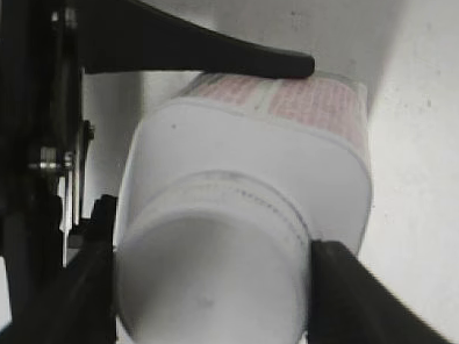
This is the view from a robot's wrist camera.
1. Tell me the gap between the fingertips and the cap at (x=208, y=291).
approx 1.1 cm
